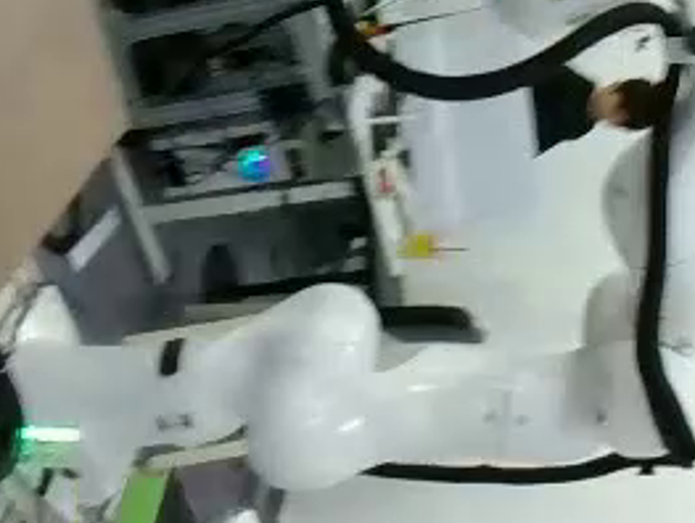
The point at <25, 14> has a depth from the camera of 2.8 ft.
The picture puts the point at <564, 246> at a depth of 11.8 ft.
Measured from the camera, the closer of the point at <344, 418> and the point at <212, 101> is the point at <344, 418>.
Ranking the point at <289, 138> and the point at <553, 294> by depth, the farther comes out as the point at <553, 294>.
